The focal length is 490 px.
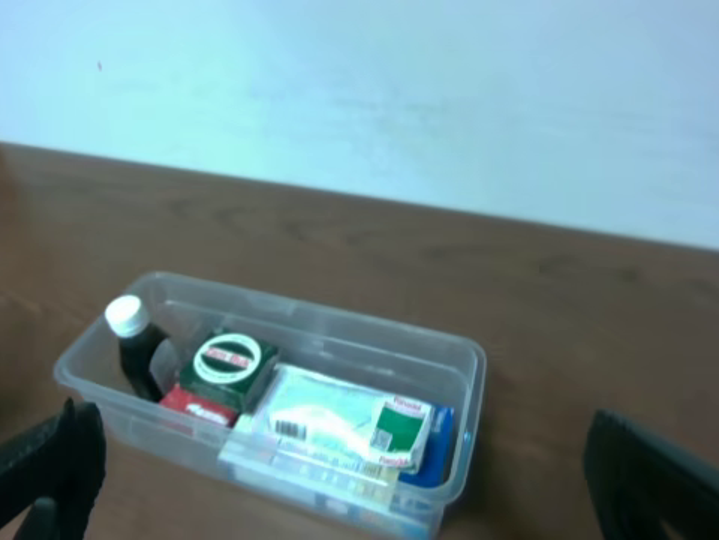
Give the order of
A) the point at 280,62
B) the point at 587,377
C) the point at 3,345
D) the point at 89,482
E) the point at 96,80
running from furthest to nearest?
the point at 96,80 → the point at 280,62 → the point at 3,345 → the point at 587,377 → the point at 89,482

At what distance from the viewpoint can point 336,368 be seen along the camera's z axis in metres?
0.43

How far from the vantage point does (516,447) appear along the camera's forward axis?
413mm

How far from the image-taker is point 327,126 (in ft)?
2.15

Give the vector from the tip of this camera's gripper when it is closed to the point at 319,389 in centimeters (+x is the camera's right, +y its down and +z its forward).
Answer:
(-2.9, 6.2, 29.7)

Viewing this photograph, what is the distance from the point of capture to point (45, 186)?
79.7 cm

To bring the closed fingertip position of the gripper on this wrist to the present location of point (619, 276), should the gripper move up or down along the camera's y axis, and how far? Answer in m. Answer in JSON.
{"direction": "up", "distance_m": 0.027}

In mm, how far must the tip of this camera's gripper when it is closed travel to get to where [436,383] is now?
318

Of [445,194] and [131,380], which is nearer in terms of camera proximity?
[131,380]

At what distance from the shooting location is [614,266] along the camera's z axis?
580mm

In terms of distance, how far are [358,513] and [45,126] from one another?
2.936ft

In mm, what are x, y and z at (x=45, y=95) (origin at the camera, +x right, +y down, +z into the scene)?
(-543, -302, 815)

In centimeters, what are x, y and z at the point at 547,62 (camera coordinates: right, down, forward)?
(19.7, -21.7, 51.2)

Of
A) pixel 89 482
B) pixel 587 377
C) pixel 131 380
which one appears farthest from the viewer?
pixel 587 377

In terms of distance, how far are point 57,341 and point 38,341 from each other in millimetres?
23

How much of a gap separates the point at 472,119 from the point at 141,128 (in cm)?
53.6

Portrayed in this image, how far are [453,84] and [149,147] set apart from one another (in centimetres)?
52.4

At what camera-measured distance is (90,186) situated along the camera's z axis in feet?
2.59

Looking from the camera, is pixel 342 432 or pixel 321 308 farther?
pixel 321 308

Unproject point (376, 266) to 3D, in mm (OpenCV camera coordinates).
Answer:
(21, -5, 600)

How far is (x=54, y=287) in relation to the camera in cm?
59.6

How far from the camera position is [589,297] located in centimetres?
54.3

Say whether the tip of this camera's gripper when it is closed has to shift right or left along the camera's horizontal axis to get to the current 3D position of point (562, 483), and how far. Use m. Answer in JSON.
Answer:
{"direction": "right", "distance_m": 0.164}

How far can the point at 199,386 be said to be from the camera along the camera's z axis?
0.39 meters

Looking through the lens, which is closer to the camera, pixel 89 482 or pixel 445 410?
pixel 89 482

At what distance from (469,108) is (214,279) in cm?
36.8

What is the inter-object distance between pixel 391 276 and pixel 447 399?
0.688 feet
